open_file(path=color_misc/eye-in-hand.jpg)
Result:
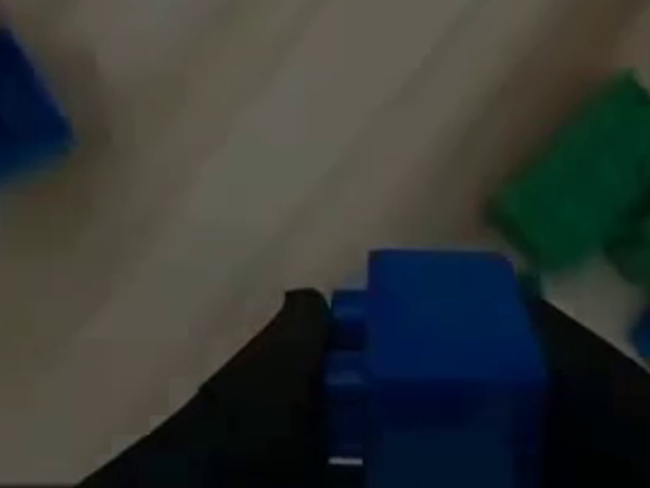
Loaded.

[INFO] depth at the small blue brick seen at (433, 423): 8.0 centimetres
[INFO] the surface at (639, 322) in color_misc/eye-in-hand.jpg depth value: 26.4 centimetres
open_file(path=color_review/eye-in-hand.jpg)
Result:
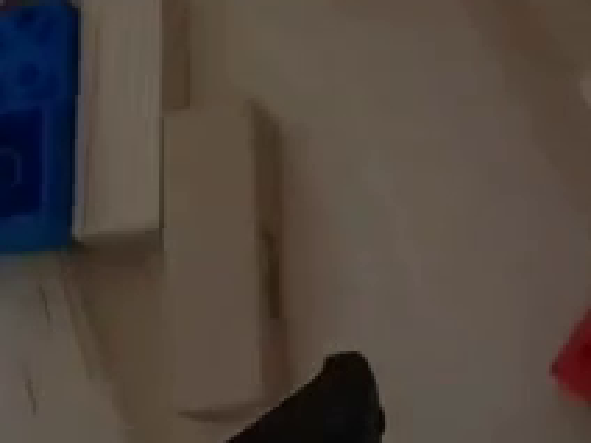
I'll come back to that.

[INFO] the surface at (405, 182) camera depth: 22.5 centimetres
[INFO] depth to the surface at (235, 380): 21.1 centimetres
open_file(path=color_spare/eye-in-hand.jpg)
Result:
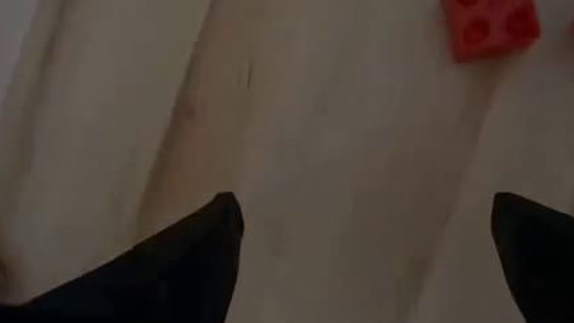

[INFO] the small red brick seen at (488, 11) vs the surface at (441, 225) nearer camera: the small red brick seen at (488, 11)
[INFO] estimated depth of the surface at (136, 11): 22.2 centimetres
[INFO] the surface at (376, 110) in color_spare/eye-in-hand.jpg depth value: 19.3 centimetres
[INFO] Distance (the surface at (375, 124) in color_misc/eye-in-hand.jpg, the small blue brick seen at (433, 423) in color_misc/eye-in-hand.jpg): 17.4 centimetres
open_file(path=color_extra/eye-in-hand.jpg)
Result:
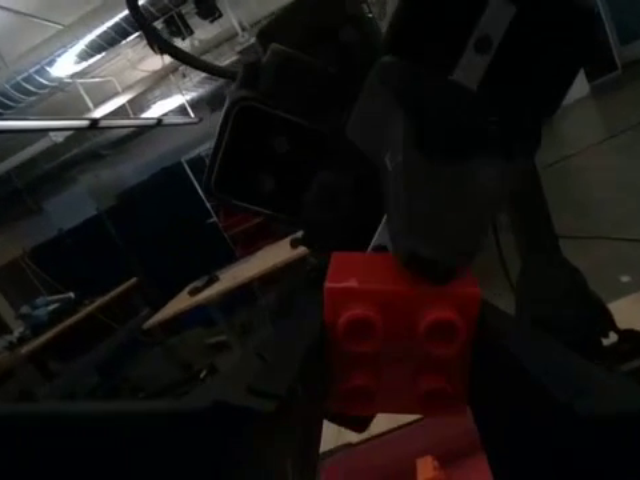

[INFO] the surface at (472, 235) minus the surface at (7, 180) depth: -443.5 centimetres
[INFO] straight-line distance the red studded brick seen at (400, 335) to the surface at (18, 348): 353.4 centimetres
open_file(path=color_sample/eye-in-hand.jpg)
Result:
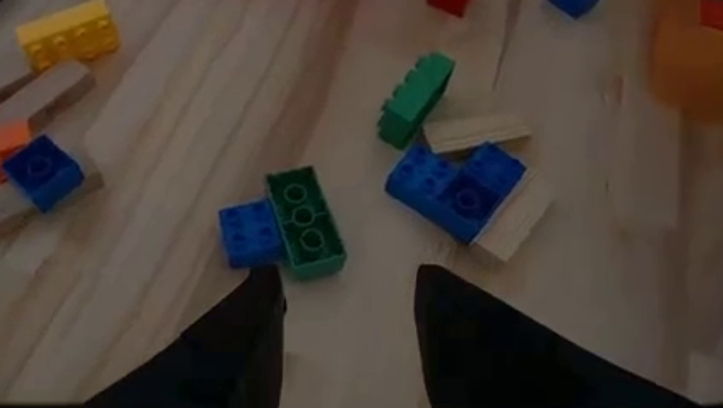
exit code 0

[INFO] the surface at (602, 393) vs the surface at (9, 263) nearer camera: the surface at (602, 393)
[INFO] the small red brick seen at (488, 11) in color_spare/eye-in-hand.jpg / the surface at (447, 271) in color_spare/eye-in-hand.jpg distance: 11.1 centimetres
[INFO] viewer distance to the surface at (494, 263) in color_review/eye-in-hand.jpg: 21.1 centimetres
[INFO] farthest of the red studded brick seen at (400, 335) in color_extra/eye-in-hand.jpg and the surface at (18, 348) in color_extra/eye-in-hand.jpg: the surface at (18, 348) in color_extra/eye-in-hand.jpg
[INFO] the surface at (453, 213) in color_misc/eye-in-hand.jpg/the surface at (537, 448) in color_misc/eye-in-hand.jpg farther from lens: the surface at (453, 213) in color_misc/eye-in-hand.jpg
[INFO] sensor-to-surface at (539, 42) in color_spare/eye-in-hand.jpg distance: 17.4 centimetres
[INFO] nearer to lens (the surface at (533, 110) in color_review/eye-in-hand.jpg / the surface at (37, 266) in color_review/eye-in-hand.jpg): the surface at (533, 110) in color_review/eye-in-hand.jpg
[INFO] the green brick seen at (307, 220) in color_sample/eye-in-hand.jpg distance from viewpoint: 32.8 centimetres
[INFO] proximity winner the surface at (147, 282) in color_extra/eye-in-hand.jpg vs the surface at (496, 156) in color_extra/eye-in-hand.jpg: the surface at (496, 156) in color_extra/eye-in-hand.jpg
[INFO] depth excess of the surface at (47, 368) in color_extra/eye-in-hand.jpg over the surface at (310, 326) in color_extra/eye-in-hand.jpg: 291.7 centimetres
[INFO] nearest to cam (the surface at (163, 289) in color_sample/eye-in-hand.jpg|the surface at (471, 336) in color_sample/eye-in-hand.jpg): the surface at (471, 336) in color_sample/eye-in-hand.jpg
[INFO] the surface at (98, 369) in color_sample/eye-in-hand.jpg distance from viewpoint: 28.5 centimetres
